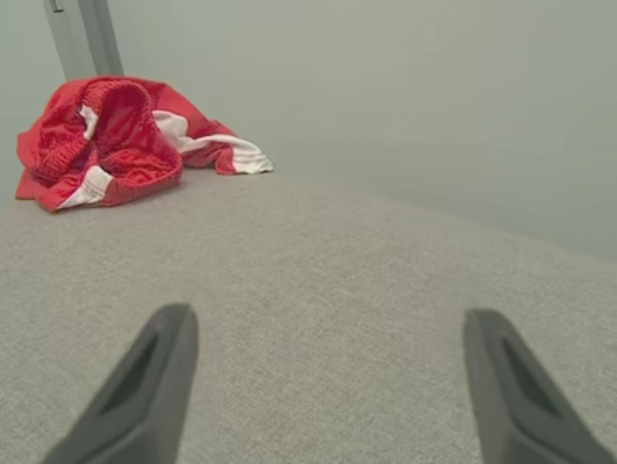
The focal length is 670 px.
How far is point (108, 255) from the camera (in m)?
0.439
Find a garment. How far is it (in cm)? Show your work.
Position in the image: (120, 132)
Edges: (130, 78), (146, 194)
Apparent size = sqrt((146 - 130)^2 + (194 - 78)^2) = 117 px
Physical size ≈ 9.5 cm
Depth = focal length * physical size / apparent size = 670 * 9.5 / 117 = 54.4 cm
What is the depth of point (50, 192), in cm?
52.4
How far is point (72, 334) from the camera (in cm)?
36.2
